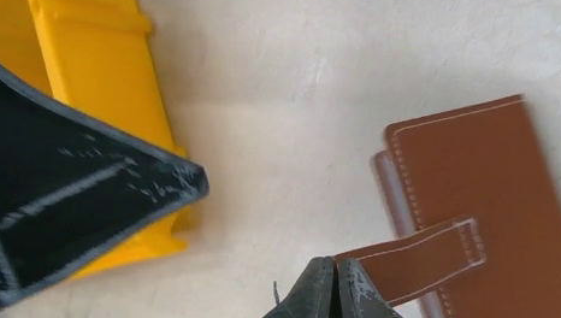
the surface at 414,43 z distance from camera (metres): 0.26
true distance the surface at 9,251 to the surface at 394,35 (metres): 0.19
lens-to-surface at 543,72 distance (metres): 0.22
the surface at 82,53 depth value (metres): 0.30
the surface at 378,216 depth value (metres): 0.27
